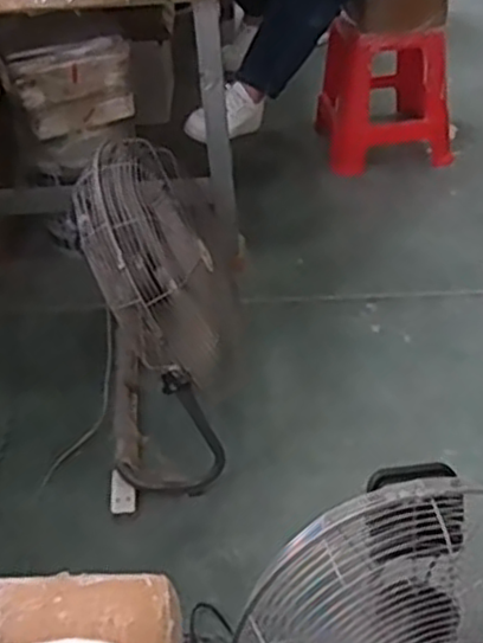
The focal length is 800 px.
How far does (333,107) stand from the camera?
226.9 cm

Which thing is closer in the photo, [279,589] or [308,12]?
[279,589]

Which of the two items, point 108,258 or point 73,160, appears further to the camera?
point 73,160

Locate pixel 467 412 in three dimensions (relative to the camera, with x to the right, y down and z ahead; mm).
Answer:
(449, 179, 1600)

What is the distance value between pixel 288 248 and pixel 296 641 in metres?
1.114

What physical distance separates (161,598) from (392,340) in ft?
4.307

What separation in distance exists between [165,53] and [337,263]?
0.911 metres

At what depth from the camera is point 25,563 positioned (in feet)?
4.678

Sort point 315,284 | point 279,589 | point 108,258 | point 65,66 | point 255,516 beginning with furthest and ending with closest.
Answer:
1. point 315,284
2. point 65,66
3. point 255,516
4. point 108,258
5. point 279,589

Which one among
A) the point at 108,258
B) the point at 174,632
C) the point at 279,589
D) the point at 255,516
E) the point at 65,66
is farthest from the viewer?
the point at 65,66

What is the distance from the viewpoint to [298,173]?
7.447 feet

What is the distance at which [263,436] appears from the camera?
1.612 metres

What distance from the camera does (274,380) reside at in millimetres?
1713

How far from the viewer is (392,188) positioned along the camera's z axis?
2.227 m

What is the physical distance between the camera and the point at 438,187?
2.234m

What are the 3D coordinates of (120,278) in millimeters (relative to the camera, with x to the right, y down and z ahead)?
(-202, -72, 1331)

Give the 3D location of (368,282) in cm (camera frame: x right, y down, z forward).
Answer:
(30.7, -9.6, 191.7)

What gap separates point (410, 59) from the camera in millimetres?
2321

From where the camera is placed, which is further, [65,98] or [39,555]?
[65,98]

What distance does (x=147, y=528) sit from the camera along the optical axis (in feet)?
4.797

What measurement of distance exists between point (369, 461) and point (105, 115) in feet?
3.066

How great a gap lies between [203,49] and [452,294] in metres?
0.804

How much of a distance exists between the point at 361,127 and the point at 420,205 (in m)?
0.271
